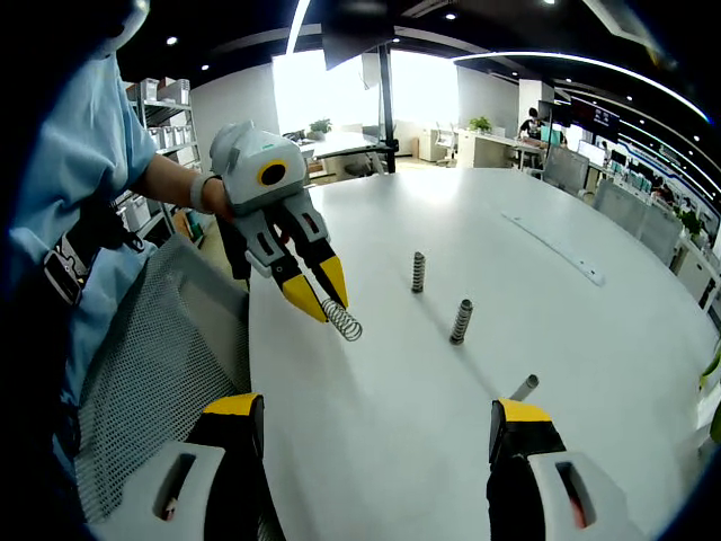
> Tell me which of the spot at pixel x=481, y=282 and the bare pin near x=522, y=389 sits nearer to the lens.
bare pin near x=522, y=389
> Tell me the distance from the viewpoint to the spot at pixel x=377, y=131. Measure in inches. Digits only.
32.7
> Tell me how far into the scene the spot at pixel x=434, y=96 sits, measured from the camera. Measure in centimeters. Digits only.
334.5
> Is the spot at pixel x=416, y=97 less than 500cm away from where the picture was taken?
yep
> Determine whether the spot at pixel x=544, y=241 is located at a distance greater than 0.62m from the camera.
nope
